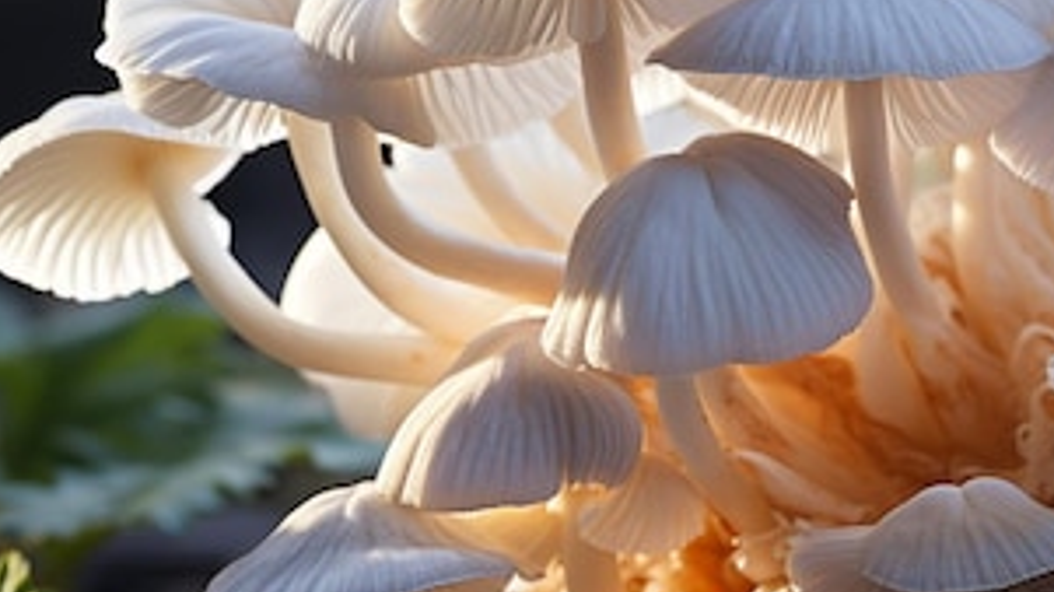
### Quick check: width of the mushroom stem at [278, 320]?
5 millimeters

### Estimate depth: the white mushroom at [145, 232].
Approximately 429 millimeters.

